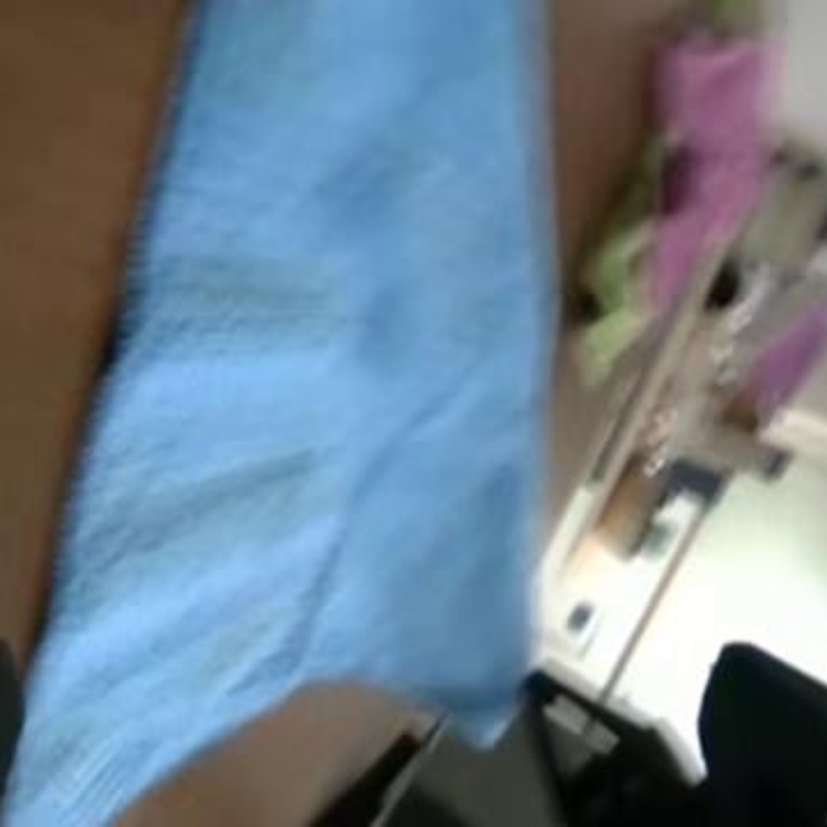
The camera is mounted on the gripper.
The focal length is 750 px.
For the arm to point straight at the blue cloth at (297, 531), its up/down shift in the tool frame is 9.0 cm down.
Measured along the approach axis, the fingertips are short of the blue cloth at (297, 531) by 16.0 cm.
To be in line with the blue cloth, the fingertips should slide 2.0 cm left.
